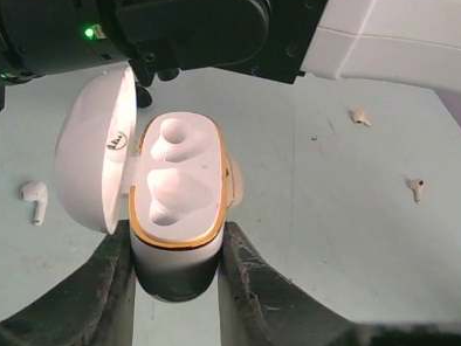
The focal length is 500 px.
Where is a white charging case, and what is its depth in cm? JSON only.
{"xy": [177, 177], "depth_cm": 12.5}
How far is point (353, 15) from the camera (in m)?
0.19
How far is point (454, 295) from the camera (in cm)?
54.3
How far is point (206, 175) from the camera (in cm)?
12.5
